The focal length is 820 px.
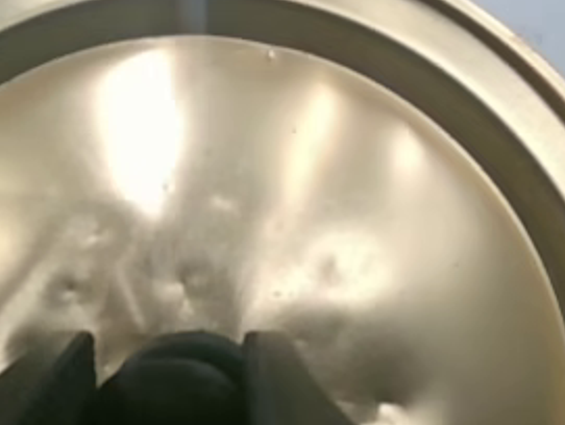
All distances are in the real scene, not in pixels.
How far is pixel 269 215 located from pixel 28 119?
5.1cm

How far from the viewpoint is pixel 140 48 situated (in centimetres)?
16.0

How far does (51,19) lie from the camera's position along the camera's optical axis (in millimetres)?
154

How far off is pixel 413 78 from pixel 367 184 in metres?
0.022

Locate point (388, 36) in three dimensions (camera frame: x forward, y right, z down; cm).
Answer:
(15.4, 2.0, -3.4)

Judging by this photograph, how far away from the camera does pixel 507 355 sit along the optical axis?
15.1 cm

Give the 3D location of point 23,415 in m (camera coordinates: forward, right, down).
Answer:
(0.097, -0.031, 0.024)

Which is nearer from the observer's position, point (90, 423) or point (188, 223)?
point (90, 423)

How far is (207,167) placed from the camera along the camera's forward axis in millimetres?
155

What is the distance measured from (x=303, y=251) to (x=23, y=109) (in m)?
0.061

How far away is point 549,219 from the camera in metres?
0.151

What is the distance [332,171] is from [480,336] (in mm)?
41

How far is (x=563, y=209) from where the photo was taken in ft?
0.491

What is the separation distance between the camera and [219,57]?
6.28 inches

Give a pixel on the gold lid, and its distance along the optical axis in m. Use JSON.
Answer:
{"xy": [409, 273], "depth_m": 0.152}

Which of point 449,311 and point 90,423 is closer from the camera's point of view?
point 90,423

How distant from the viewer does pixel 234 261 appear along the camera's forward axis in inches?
5.98

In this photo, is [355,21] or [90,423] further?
[355,21]
